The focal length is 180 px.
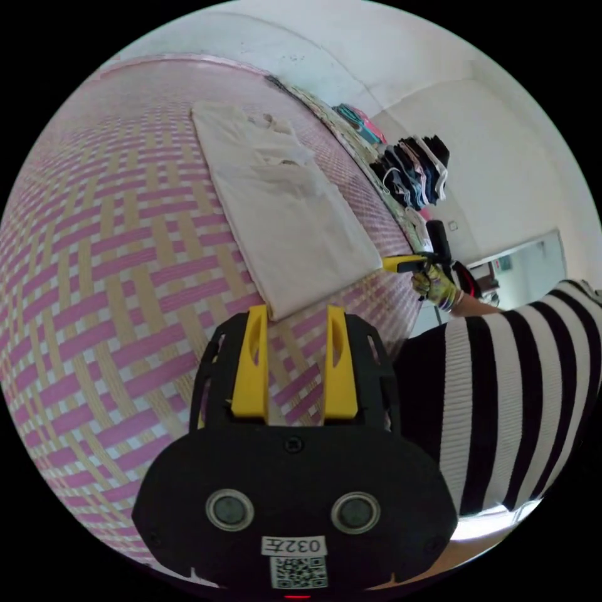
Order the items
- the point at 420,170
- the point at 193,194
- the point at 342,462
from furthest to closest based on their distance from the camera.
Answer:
the point at 420,170
the point at 193,194
the point at 342,462

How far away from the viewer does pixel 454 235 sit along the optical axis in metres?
1.893

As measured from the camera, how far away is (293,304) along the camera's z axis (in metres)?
0.197

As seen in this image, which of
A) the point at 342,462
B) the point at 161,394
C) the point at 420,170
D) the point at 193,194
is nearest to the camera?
the point at 342,462

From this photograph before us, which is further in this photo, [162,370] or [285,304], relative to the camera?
[285,304]

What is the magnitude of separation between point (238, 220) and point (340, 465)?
0.724ft

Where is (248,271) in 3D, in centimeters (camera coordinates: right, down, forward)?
(-5.7, -3.9, 17.6)

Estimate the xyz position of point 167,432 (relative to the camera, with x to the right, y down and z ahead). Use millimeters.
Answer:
(-103, 94, 90)

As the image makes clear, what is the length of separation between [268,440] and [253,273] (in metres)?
0.159

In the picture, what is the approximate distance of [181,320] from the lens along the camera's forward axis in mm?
124

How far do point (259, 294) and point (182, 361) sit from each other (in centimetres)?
9.7

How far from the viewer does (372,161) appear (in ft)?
2.878

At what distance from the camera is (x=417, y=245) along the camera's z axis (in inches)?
32.66

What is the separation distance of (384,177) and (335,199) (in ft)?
2.738

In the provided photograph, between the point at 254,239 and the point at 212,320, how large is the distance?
10.3 cm

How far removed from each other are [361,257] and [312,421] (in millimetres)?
296

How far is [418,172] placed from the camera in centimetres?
72.0

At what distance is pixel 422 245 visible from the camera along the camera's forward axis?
0.848 m

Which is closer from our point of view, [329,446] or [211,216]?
[329,446]

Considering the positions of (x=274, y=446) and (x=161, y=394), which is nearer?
(x=274, y=446)

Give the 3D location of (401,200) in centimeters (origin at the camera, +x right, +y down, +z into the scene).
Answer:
(62.3, -68.9, 90.5)

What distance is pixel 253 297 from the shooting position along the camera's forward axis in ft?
0.565

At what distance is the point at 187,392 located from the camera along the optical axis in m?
0.111
